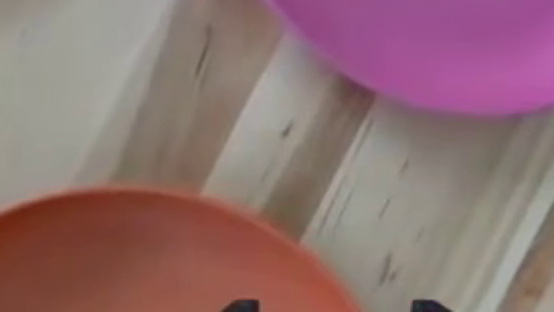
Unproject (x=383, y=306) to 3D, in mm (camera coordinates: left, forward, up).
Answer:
(-44, 264, -62)

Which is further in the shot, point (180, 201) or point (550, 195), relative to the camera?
point (550, 195)

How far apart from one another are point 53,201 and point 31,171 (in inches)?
1.35

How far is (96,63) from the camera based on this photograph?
0.824ft

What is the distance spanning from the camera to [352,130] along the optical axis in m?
0.263

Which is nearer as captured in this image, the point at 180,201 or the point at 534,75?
the point at 180,201

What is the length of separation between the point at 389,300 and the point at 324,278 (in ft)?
0.153

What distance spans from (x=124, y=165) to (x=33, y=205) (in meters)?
0.043

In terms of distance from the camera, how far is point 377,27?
0.260 m

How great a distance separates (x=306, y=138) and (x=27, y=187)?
4.26 inches

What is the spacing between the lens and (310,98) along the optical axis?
0.261m

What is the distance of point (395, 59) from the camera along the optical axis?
256mm

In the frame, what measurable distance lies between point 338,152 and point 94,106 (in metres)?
0.096

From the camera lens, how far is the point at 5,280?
0.234 meters

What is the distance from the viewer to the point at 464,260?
0.268m

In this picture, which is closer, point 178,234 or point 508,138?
point 178,234

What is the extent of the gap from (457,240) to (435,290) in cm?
2.3

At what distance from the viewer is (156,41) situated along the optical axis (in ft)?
0.833

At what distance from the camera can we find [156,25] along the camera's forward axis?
0.833ft

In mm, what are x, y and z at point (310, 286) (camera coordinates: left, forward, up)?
(-12, 239, -48)

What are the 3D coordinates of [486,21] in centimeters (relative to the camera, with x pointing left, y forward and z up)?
(-8.4, 26.7, 5.3)
